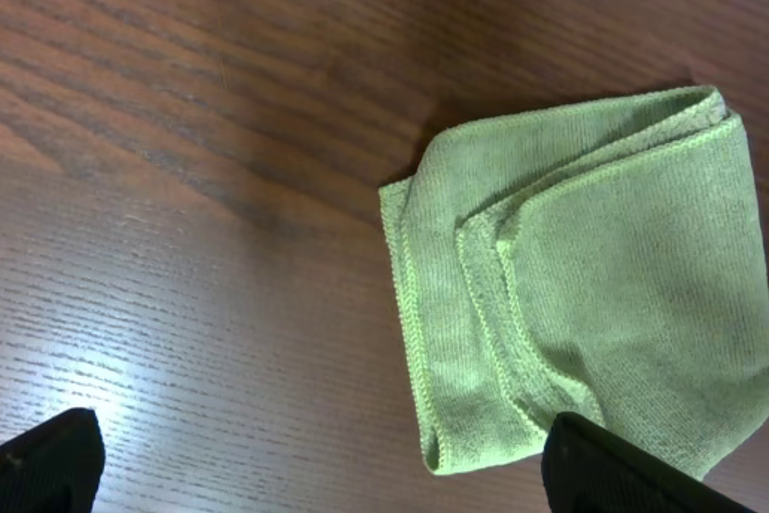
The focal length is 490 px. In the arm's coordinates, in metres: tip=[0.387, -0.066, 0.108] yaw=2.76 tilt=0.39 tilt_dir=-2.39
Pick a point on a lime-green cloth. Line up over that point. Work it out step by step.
Lime-green cloth: pixel (574, 230)
Going straight down, the gripper lands at: (268, 313)
Offset right in the picture ≈ 0.133 m
Offset up in the picture ≈ 0.037 m
Picture right, in the arm's axes = (cos(yaw), sin(yaw)) = (cos(2.76), sin(2.76)) = (-0.928, 0.372)
Picture up, in the arm's axes = (-sin(yaw), cos(yaw)) = (-0.372, -0.928)
Move = offset right · picture right + offset up · picture up = 0.133 · (-0.928, 0.372) + 0.037 · (-0.372, -0.928) = (-0.137, 0.015) m
Target = tip + move = (0.387, -0.066) + (-0.137, 0.015) = (0.250, -0.051) m
Length of the move = √((-0.137)² + 0.015²) = 0.138 m
Lined up already (within 0.02 m)? 0.138 ≥ 0.02, so no
